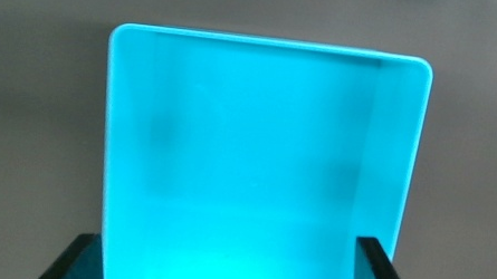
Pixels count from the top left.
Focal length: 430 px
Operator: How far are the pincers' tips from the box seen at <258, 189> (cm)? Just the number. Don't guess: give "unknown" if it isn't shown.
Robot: 29.0
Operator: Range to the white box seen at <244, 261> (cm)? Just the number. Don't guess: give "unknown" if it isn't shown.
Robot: unknown
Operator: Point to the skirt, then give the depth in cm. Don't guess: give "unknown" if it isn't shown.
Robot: unknown
